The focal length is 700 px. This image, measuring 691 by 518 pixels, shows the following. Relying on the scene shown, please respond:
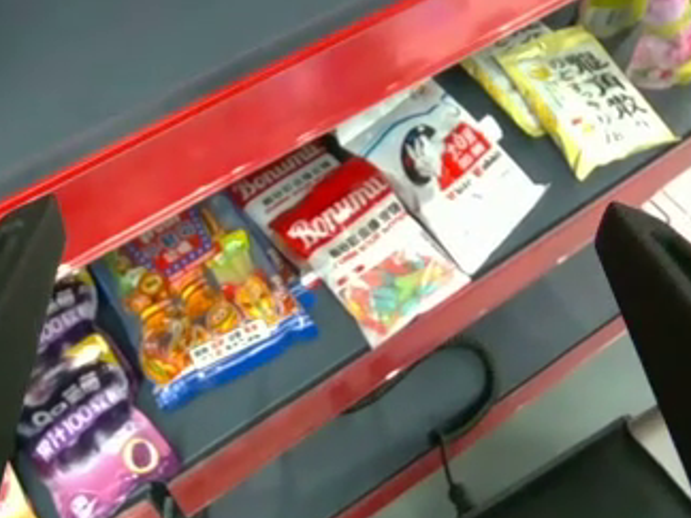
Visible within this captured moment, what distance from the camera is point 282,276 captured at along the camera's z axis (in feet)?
2.27

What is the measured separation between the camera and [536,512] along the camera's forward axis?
0.863ft

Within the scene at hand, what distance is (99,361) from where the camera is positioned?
63.6cm

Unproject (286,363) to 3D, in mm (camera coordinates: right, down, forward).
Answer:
(-57, 99, 665)

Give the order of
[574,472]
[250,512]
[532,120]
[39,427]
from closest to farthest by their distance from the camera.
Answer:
[574,472]
[39,427]
[532,120]
[250,512]

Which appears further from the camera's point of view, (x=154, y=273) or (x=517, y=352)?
(x=517, y=352)

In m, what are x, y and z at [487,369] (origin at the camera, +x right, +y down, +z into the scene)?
(0.231, 0.182, 1.176)

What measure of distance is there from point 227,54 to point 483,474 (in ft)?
3.28

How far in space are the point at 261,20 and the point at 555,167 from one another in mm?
565

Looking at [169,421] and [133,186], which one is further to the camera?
[169,421]

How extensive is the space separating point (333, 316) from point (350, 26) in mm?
412

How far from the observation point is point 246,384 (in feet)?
2.14

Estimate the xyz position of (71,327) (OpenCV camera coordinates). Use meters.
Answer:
(-0.262, 0.065, 0.645)

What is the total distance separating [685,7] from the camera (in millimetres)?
778

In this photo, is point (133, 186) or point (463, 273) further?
point (463, 273)

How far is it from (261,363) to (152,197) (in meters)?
0.40

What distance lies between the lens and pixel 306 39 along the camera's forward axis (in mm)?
303

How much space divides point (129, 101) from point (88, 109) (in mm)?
17

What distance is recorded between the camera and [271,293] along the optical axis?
0.67 m

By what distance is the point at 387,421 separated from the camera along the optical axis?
3.723 ft

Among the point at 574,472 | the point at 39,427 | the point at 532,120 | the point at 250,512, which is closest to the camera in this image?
the point at 574,472

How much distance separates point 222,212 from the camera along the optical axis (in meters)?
0.71

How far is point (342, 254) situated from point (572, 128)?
0.32m
